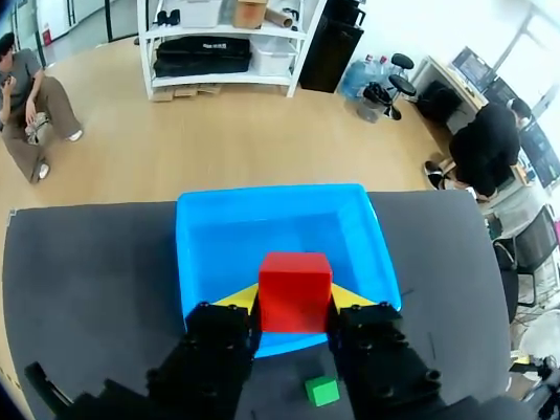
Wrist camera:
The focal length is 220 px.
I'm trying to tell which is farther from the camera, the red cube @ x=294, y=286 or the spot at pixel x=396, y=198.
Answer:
The spot at pixel x=396, y=198
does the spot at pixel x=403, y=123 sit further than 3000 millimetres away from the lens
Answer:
Nope
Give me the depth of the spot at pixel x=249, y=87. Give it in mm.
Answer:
Roughly 1551 millimetres
